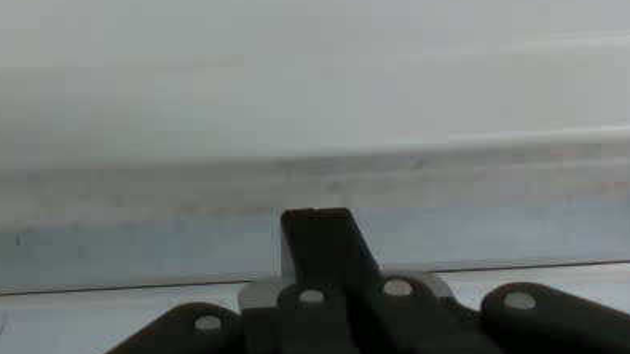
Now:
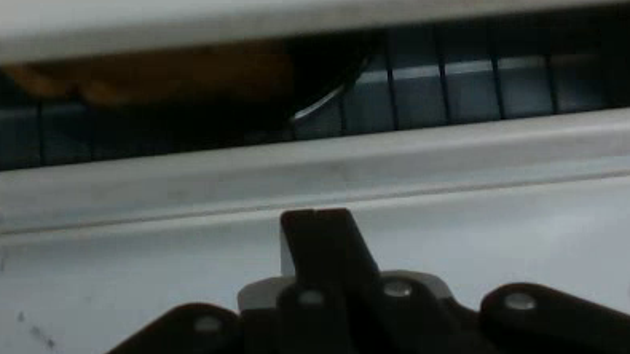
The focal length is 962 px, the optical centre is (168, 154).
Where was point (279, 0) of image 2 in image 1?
[304, 151]
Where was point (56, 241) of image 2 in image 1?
[56, 306]
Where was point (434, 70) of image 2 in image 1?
hidden
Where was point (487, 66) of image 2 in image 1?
hidden
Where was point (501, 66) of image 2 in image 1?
hidden
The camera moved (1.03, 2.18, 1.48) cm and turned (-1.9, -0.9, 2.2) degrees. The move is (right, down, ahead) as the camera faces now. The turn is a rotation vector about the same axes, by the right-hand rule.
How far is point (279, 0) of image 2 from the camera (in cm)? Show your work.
Same point in image 1: (304, 151)
Lens distortion: small
With the camera's turn undone = (304, 151) rotated by (1.9, 0.9, -2.2) degrees = (319, 114)
Parallax in y = 114 - 0 = 114 px
Pixels from centre = 114 - 154 = -40 px
Depth = (focal length × move down - pixels from centre × move ahead) / parallax = (962 × 2.18 - (-40) × 1.48) / 114 = (2097.16 - (-59.2)) / 114 = 2156.36 / 114 = 18.9 cm
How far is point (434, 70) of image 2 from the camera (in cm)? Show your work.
Same point in image 1: hidden, so can't triangulate
Estimated depth ≈ 46.9 cm
